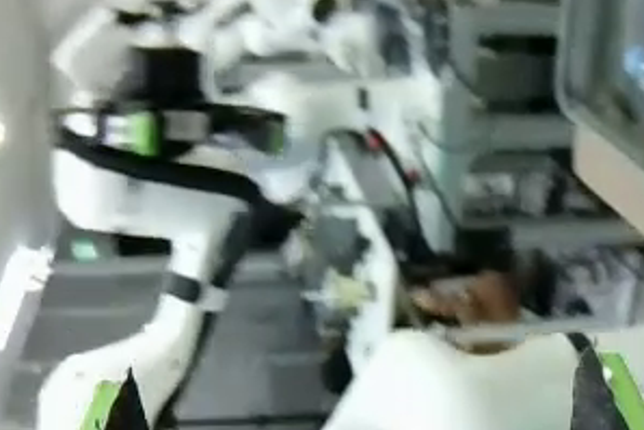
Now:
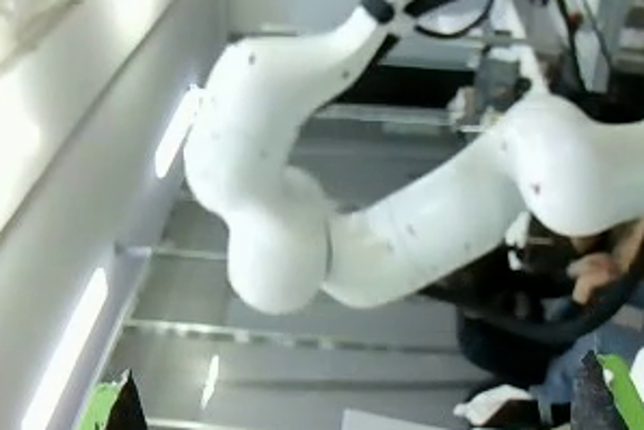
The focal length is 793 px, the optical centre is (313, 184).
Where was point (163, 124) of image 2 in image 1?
out of view
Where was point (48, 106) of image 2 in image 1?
out of view
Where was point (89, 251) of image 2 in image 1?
out of view
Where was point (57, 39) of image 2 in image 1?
out of view
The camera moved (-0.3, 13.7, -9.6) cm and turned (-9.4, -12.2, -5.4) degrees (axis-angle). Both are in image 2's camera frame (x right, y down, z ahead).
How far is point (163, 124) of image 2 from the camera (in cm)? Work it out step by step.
Match in image 1: out of view, so can't triangulate
Estimated depth ≈ 464.2 cm
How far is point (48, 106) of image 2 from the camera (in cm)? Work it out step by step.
Match in image 1: out of view, so can't triangulate
Estimated depth ≈ 310.8 cm
